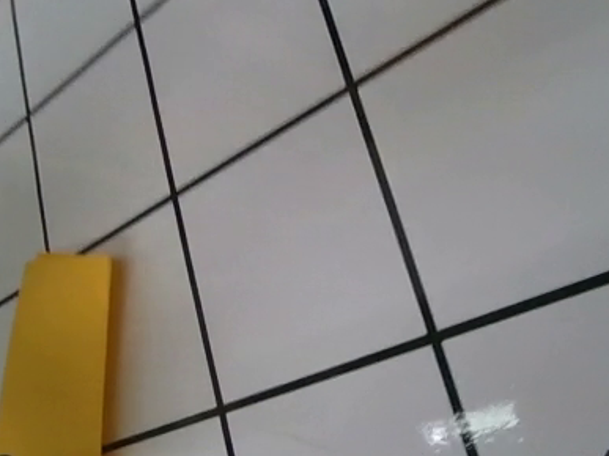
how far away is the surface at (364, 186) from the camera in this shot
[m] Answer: 0.233
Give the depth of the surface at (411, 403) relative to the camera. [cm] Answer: 21.0
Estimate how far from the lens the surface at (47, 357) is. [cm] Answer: 30.9
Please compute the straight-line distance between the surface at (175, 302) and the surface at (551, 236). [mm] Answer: 163
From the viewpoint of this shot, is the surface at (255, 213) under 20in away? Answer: Yes.
